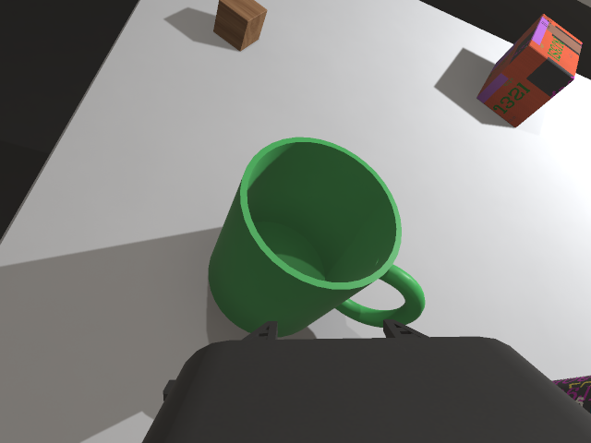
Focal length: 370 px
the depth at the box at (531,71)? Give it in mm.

401 millimetres

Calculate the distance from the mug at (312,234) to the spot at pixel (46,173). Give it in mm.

168 millimetres

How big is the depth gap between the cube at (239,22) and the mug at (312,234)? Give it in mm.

65 millimetres

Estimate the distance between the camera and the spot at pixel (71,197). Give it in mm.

224 millimetres

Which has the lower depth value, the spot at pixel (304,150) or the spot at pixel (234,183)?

The spot at pixel (304,150)

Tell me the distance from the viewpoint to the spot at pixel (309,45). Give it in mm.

382 millimetres

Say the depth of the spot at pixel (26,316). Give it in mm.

188 millimetres

